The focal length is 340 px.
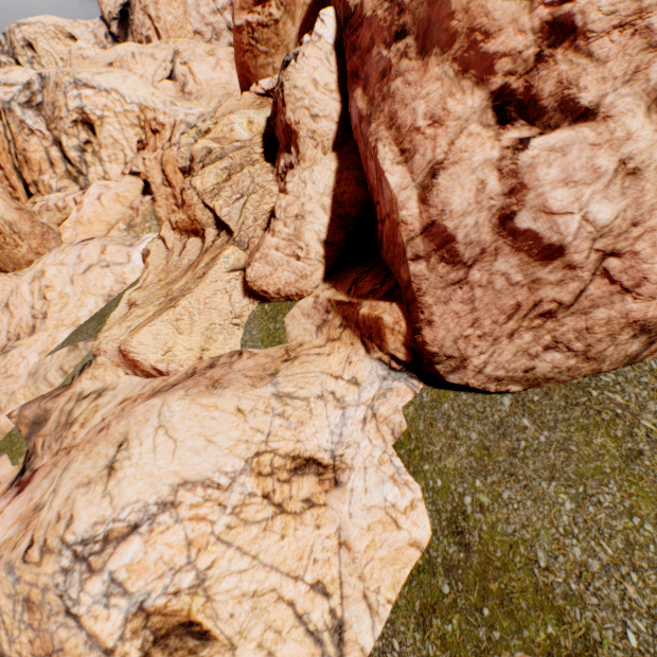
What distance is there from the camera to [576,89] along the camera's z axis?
3051 mm

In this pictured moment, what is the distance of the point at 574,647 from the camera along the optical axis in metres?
2.90

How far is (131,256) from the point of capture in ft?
35.9

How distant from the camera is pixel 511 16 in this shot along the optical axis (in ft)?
11.1

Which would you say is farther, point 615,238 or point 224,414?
point 224,414

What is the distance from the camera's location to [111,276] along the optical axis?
415 inches

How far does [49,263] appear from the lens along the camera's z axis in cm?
1050

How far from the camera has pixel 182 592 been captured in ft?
10.3

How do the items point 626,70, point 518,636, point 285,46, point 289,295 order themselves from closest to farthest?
point 626,70 < point 518,636 < point 289,295 < point 285,46

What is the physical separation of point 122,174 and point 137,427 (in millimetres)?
35453

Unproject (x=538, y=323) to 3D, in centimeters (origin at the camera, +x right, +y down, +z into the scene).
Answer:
(229, -5, 367)

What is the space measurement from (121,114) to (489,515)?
1807 inches

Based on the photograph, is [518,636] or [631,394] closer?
[518,636]

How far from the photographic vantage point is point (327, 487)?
416 centimetres

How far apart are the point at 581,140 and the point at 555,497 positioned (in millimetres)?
3370

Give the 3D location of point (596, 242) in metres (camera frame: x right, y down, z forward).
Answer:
(2.56, -0.83, 3.22)

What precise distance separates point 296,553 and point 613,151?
4.99 meters

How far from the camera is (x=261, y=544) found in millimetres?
3500

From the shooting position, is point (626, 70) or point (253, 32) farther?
point (253, 32)

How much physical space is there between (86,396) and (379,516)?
632 cm

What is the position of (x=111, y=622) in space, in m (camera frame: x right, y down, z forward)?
(-1.86, 2.52, 2.93)

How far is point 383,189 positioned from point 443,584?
4533 mm

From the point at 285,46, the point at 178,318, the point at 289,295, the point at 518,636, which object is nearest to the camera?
the point at 518,636
